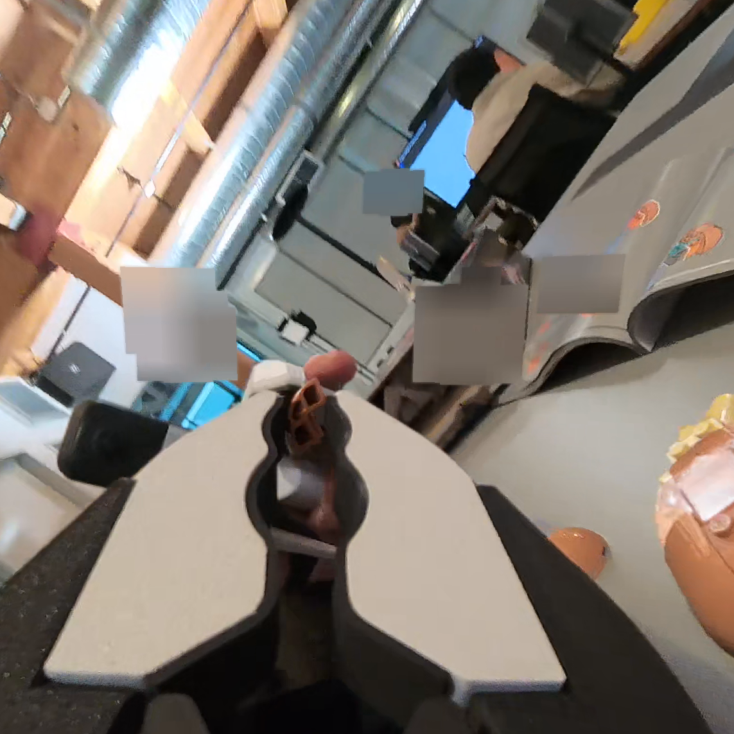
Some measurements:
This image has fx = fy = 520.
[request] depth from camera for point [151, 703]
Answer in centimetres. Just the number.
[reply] 5.4
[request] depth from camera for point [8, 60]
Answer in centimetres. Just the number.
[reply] 287.9
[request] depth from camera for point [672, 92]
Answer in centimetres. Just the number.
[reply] 62.1
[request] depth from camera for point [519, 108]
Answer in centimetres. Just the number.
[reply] 209.5
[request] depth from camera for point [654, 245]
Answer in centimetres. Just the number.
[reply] 30.1
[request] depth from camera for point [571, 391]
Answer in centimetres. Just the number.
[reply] 32.5
